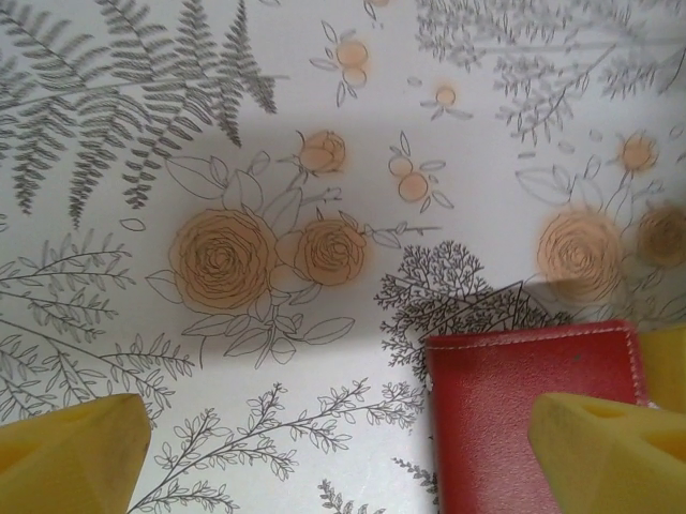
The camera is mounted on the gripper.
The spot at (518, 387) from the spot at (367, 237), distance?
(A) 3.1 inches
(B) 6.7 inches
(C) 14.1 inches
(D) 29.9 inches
(A)
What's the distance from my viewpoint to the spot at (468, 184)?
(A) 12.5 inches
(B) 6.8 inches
(B)
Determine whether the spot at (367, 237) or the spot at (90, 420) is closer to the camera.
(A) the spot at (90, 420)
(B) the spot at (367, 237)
(A)
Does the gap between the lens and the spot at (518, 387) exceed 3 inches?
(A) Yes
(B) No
(A)
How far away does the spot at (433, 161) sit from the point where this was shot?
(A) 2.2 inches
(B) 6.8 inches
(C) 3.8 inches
(B)
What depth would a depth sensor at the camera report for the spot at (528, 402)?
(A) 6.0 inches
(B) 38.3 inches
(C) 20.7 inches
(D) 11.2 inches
(A)
